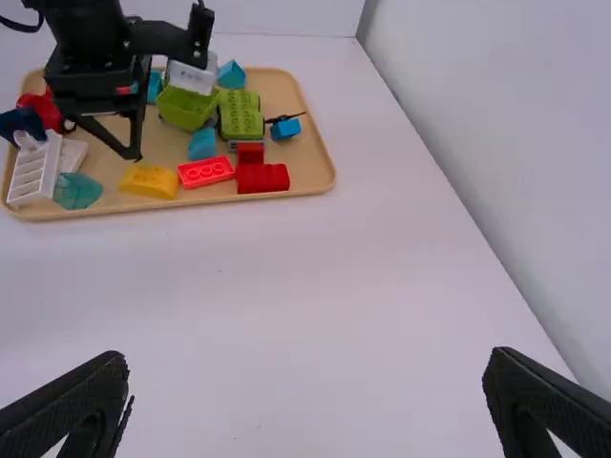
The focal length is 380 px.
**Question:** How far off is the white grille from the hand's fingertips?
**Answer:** 42.5cm

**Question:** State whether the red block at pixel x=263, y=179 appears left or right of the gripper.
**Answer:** Left

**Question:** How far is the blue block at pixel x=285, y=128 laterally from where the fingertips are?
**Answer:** Left: 3.1cm

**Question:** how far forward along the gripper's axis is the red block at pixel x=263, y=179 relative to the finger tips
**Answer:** 36.6cm

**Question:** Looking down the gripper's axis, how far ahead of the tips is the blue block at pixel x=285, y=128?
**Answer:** 44.3cm

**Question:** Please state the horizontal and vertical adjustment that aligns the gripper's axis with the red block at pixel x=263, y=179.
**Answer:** Left: 5.5cm / down: 6.7cm

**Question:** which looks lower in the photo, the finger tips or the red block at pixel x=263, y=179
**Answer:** The finger tips

